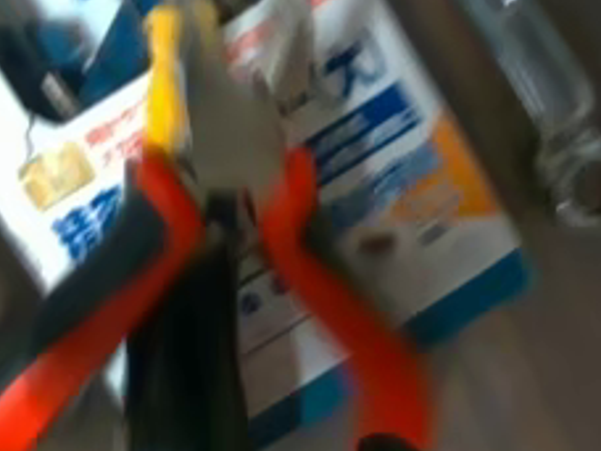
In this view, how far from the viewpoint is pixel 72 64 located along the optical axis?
13.6 cm

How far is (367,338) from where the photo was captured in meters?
0.149

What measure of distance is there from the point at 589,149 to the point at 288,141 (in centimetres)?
7.6

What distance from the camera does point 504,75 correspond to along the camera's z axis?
0.619 ft

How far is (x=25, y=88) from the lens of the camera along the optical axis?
13.5cm

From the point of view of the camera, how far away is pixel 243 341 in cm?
14.6

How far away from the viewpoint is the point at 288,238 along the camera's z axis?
141mm

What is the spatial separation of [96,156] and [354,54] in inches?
1.84

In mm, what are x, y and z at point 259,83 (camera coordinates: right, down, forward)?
(-7, -23, 141)

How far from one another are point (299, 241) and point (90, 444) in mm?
71

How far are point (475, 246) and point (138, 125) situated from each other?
6.3 centimetres

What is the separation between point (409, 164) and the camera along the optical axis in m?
0.153

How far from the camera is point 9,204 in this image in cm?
13.7

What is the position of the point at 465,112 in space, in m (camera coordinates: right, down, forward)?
(0.033, -0.024, 0.187)

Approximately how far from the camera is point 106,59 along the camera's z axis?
0.137m

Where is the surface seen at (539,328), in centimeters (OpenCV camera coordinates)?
(5.0, 2.2, 20.1)

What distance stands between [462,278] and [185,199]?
2.22 inches

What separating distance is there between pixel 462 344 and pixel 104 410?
0.078 meters
